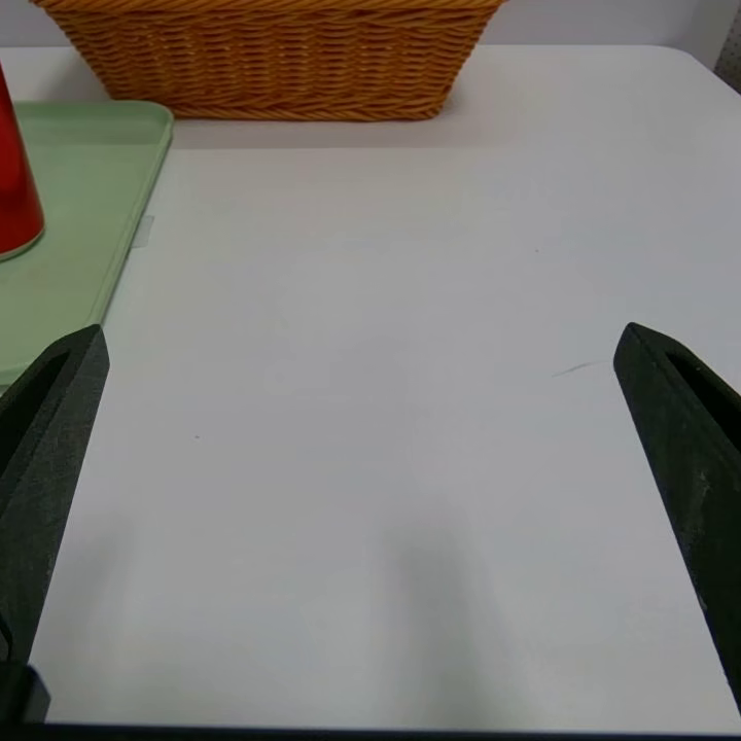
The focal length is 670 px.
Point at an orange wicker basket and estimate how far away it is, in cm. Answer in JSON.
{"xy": [293, 60], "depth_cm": 41.0}
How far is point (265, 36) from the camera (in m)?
0.396
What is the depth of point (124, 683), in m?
0.182
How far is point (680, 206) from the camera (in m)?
0.367
